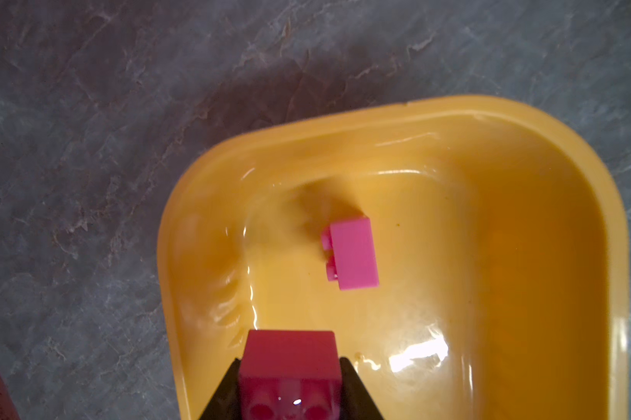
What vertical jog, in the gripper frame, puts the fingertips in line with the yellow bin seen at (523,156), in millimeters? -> 67 mm up
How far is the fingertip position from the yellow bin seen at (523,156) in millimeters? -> ~111 mm
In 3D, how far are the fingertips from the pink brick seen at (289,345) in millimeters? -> ~11 mm
